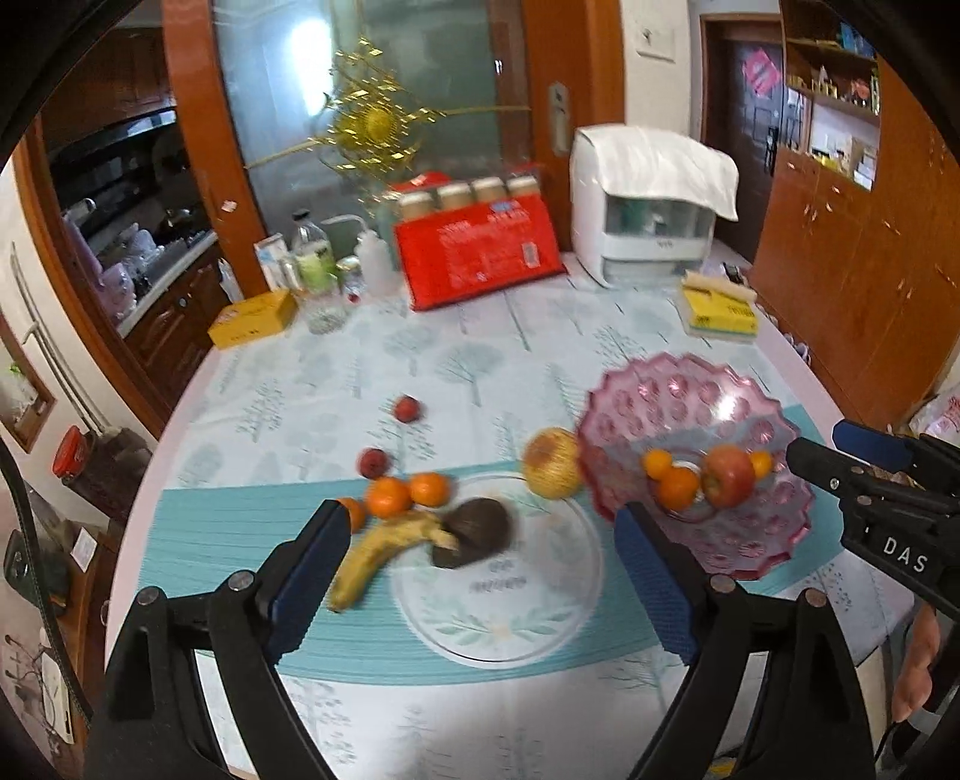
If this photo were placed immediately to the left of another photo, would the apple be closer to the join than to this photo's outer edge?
yes

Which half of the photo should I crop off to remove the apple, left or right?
right

